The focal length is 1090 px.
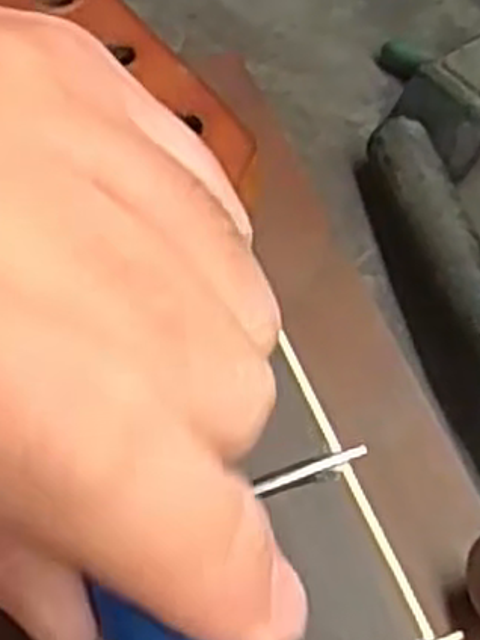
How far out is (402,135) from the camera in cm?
36.7

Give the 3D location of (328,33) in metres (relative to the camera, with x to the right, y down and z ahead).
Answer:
(0.035, -0.112, 0.419)

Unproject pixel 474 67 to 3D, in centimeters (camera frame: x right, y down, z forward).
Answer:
(8.4, -9.0, 38.0)

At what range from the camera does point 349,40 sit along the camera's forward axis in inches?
16.44

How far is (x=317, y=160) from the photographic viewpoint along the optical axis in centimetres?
39.1

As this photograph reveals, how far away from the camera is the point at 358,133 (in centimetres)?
39.6

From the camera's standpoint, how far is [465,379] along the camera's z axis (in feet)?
1.089

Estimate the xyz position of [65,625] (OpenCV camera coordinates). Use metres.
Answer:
(-0.023, 0.040, 0.148)

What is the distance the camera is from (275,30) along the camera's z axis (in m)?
0.421

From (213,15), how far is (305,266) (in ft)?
0.450

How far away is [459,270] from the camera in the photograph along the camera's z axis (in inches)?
13.11

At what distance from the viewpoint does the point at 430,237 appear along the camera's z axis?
0.340 metres

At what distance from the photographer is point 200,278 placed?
155mm
